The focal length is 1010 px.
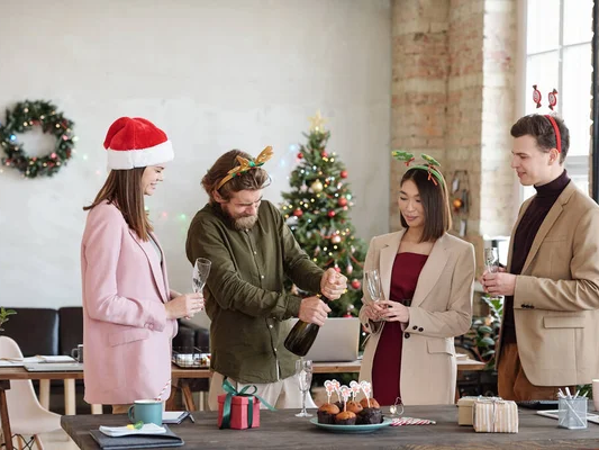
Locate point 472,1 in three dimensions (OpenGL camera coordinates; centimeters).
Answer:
(133, 172, -777)

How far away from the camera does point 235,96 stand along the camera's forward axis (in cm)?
833

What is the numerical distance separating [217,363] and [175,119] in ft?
15.0

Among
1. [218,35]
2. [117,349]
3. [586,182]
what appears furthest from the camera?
[218,35]

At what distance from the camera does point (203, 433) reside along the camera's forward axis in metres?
2.89

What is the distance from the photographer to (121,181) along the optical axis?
3.33 meters

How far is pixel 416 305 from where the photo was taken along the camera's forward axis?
386cm

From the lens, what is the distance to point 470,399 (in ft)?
10.1

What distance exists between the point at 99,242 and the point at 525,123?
1.65 meters

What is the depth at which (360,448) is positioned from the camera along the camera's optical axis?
275cm

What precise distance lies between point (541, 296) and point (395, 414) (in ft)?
2.53

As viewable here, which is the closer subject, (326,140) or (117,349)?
(117,349)

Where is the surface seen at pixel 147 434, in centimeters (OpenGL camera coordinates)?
(-41, -57, -276)

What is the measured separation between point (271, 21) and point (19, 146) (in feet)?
7.53

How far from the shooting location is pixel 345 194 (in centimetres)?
781

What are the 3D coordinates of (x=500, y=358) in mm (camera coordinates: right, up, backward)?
(777, -515, -3892)

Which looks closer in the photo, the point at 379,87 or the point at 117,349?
the point at 117,349

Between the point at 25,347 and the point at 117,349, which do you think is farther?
the point at 25,347

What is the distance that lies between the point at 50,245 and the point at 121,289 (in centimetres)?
486

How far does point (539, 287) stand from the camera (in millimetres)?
3625

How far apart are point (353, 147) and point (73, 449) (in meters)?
3.63

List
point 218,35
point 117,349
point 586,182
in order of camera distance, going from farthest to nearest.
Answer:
point 218,35 → point 586,182 → point 117,349

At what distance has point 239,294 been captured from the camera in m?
3.67
